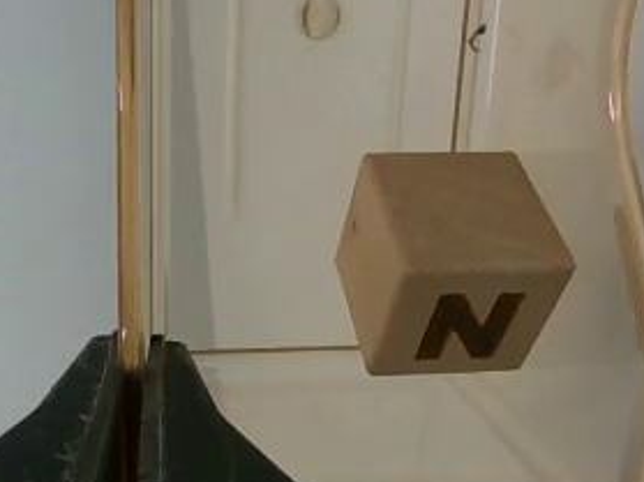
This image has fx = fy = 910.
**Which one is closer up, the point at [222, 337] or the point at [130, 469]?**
point at [130, 469]

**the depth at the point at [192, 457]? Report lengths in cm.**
9.0

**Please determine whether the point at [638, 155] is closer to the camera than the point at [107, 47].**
Yes

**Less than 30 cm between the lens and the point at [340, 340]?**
Yes

